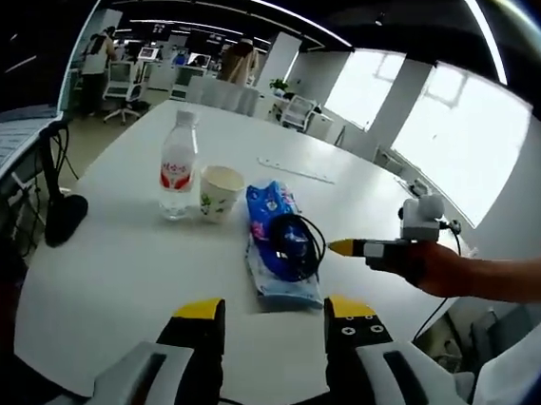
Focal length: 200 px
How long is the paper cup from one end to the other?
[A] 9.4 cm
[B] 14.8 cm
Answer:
A
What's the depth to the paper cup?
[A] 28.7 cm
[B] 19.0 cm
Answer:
A
